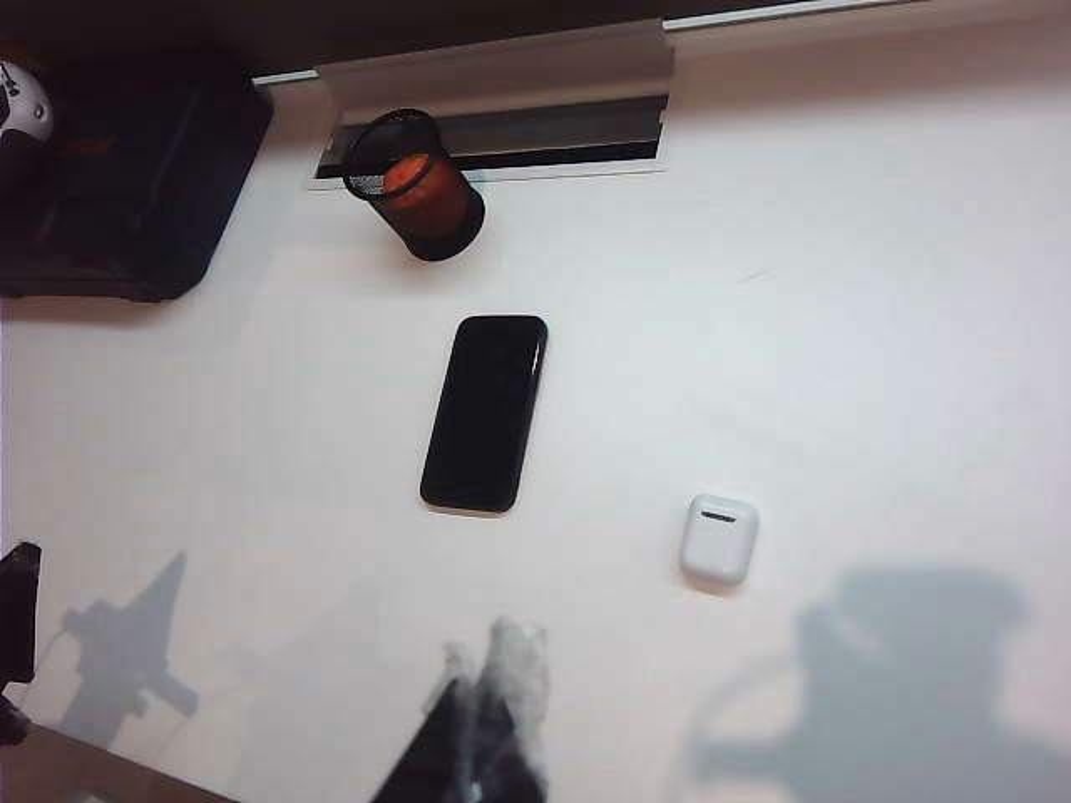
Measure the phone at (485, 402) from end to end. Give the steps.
True size ≈ 16.2 cm
Endpoints: (464, 509), (502, 317)
Size in the image = √((502 - 464)² + (509 - 317)²) = 196 px
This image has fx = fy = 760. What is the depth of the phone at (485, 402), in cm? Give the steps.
Distance from the camera = focal length × true size / size in the image = 760 × 16.2 / 196 = 62.8 cm
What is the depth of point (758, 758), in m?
0.448
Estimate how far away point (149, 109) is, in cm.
79.9
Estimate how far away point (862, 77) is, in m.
0.609
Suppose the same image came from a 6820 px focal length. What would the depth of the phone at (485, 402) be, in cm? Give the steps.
Distance from the camera = focal length × true size / size in the image = 6820 × 16.2 / 196 = 563.7 cm
